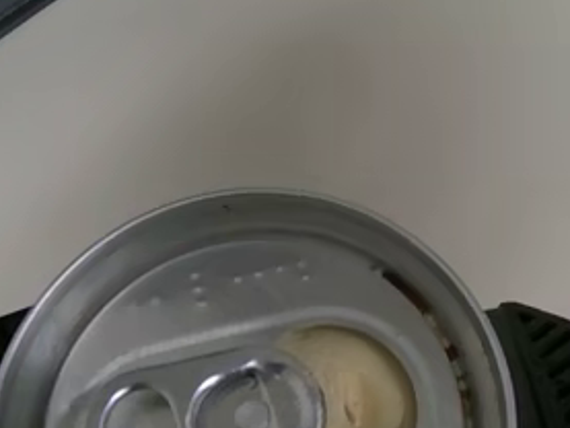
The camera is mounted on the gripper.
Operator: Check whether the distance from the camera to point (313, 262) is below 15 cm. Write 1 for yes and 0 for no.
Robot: 1
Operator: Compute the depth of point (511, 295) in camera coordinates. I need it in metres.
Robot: Roughly 0.242 m
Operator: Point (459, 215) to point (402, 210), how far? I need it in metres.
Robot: Roughly 0.019 m
